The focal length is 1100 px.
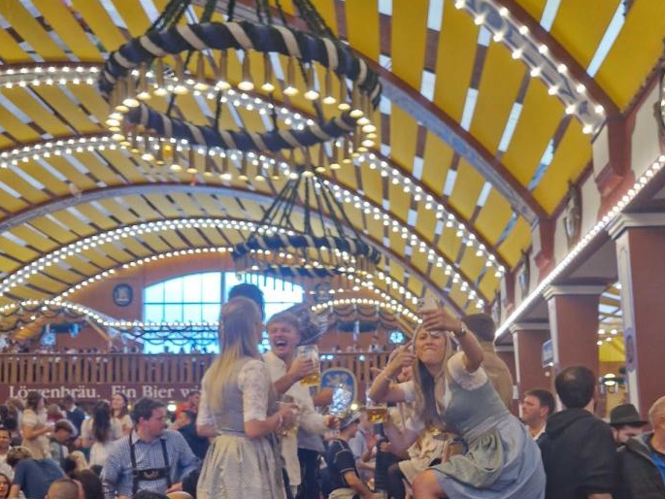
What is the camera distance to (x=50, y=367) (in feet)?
75.6

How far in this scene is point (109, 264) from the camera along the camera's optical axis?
32791 mm

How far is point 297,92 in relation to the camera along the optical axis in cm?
747

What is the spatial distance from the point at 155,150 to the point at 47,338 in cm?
1902

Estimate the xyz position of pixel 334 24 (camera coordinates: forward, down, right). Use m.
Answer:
(13.23, -2.71, 0.02)

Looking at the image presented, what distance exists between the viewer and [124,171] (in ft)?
77.4

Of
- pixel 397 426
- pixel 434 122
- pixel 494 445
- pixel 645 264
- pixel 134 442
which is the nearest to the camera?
pixel 494 445

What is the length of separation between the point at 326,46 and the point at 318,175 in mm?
4200

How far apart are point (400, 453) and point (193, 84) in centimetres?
418

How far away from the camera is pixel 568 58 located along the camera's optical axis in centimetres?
998

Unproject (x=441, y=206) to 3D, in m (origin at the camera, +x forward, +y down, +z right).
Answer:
(17.64, -0.69, 1.75)

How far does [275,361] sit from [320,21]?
3.22 metres

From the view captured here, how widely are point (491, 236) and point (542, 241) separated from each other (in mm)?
3962

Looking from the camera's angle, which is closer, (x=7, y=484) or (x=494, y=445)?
(x=494, y=445)

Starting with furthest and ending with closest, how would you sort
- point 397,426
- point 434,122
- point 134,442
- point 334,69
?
point 434,122, point 334,69, point 134,442, point 397,426

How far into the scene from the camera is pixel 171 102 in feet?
27.9

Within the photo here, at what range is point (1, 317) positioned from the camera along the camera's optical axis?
2532 centimetres

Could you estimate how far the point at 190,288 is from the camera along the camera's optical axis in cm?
3598

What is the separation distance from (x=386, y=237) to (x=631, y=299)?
1484 cm

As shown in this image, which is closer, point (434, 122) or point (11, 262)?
point (434, 122)

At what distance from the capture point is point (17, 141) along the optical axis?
21.2 metres

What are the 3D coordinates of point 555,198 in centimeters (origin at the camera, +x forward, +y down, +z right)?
(1338, -62, 272)
